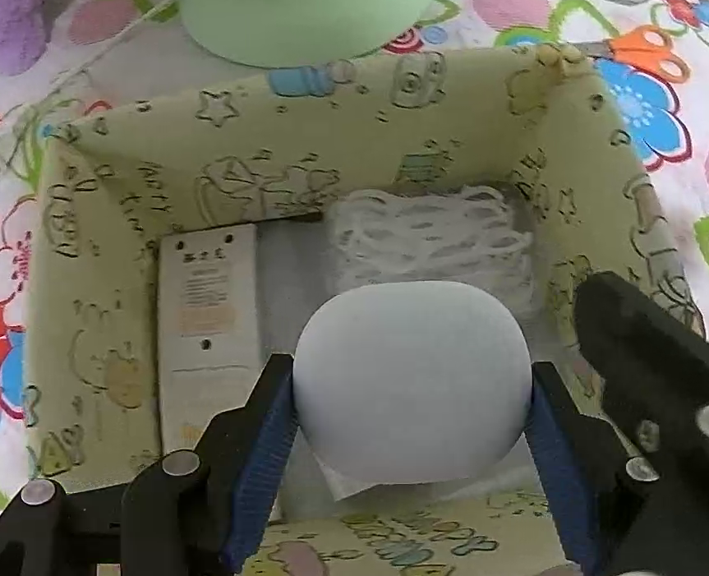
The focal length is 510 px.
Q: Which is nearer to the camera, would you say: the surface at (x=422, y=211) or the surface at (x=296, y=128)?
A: That's the surface at (x=296, y=128).
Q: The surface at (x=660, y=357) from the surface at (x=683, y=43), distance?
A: About 13.5 inches, straight-line.
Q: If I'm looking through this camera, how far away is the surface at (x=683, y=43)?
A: 11.0 inches or so.
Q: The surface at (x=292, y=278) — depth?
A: 8.7 inches, roughly.
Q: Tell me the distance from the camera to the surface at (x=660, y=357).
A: Its depth is about 2.7 inches.
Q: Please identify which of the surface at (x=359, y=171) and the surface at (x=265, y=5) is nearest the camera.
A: the surface at (x=359, y=171)
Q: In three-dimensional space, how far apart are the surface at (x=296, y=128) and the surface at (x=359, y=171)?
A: roughly 1.4 inches
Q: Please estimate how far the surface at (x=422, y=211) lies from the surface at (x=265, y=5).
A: About 6.7 inches apart.
